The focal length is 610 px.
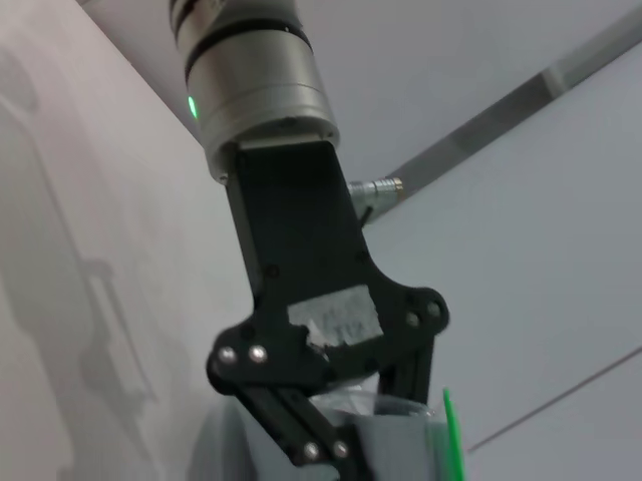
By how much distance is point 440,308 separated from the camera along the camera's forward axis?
22.1cm
